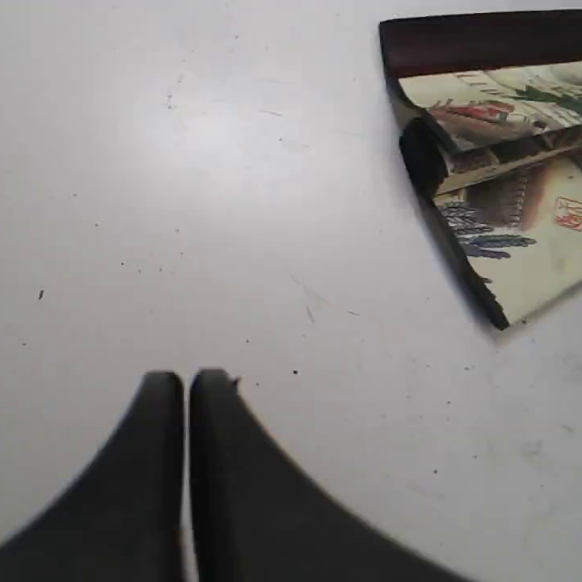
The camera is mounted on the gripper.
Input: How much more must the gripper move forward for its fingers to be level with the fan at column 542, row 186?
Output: 194mm
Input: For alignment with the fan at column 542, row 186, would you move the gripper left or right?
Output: right
